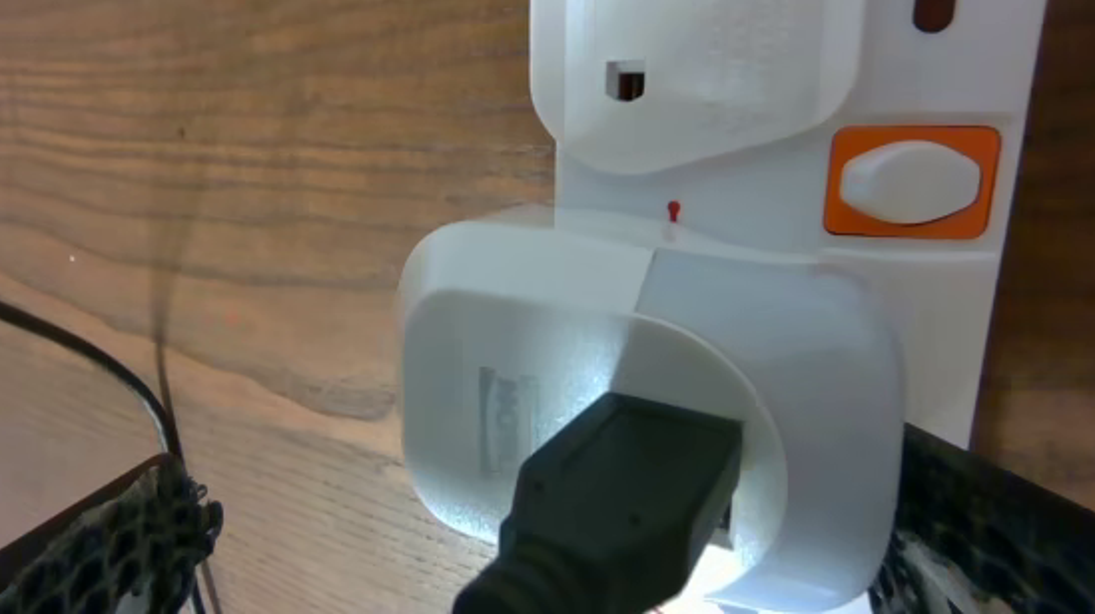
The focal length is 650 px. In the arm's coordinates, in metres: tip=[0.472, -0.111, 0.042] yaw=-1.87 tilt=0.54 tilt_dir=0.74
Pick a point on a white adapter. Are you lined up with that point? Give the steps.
White adapter: at (786, 36)
Spot straight below the gripper: (493, 489)
Gap right in the picture: about 0.034 m
Gap up in the picture: about 0.064 m
Picture right, in the arm's axes = (cos(yaw), sin(yaw)) = (cos(-1.87), sin(-1.87)) = (-0.295, -0.956)
Picture up, in the arm's axes = (-sin(yaw), cos(yaw)) = (0.956, -0.295)
Move = gap right * picture right + gap up * picture up = 0.034 * (-0.295, -0.956) + 0.064 * (0.956, -0.295) = (0.051, -0.051) m
New position = tip + move = (0.472, -0.111) + (0.051, -0.051) = (0.523, -0.162) m
Distance to move = sqrt(0.051^2 + (-0.051)^2) = 0.072 m
Lined up (within 0.02 m)? 0.072 >= 0.02, so no
